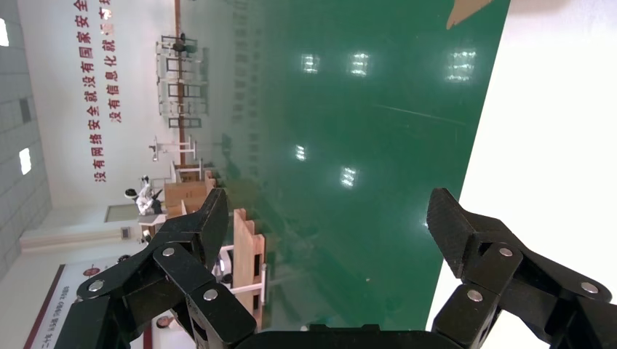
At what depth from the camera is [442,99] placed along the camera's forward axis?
0.374 metres

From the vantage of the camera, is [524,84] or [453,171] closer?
[524,84]

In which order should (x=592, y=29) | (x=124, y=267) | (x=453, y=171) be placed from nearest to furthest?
(x=124, y=267)
(x=592, y=29)
(x=453, y=171)

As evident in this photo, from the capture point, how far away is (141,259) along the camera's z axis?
0.104 meters

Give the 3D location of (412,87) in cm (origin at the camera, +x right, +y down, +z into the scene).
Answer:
(13.7, -12.0, 41.6)

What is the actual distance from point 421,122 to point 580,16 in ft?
0.626

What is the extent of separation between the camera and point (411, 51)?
0.411m

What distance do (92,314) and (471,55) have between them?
0.376 metres

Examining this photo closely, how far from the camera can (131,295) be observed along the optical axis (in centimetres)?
9.5

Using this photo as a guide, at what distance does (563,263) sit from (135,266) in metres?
0.308

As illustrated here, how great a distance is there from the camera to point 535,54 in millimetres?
259

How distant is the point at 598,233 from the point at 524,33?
17.0cm

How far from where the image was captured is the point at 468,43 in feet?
1.093

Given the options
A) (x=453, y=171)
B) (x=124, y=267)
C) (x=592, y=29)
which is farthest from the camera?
(x=453, y=171)

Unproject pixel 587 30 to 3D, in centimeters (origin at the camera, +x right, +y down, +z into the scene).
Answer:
(20.2, -10.7, 22.8)

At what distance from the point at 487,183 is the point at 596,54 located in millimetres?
128

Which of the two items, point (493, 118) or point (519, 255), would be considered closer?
point (519, 255)

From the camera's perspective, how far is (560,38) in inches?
9.56

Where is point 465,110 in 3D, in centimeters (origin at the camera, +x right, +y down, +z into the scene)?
(17.1, -7.5, 34.5)

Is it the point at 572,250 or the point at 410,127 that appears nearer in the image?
the point at 572,250

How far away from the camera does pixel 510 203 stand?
289 millimetres

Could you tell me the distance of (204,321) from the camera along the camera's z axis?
3.16 inches

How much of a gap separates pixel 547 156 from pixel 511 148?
0.031 meters
